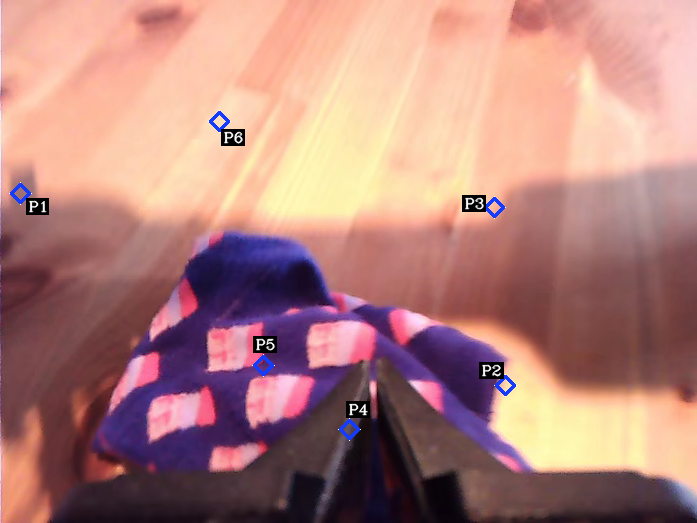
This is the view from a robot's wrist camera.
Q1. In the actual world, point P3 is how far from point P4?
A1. Around 0.169 meters.

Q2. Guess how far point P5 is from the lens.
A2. The camera is 0.158 meters from point P5.

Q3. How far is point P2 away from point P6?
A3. I'd say 0.196 meters.

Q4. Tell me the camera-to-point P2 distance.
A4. That's 0.191 meters.

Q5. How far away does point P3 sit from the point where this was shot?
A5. Maybe 0.236 meters.

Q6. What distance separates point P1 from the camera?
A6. The depth is 0.239 meters.

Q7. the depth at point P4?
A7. 0.093 meters, roughly.

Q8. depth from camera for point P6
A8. The depth is 0.265 meters.

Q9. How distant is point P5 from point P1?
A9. Roughly 0.170 meters.

